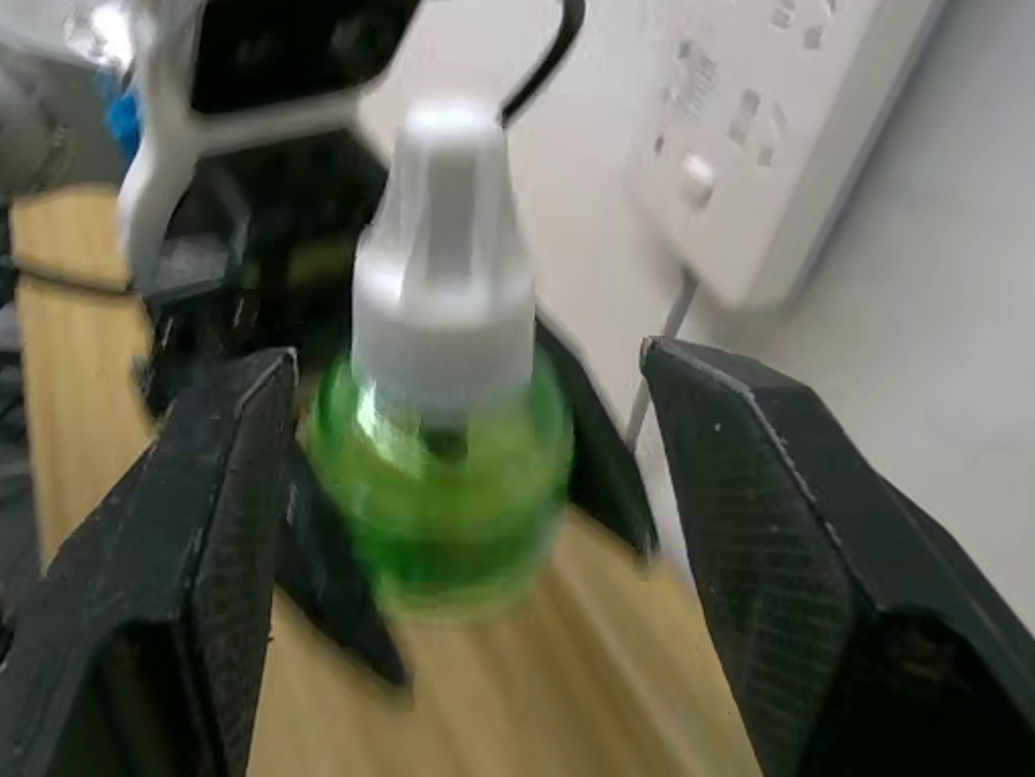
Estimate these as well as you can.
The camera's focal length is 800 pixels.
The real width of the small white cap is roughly 2.2cm.
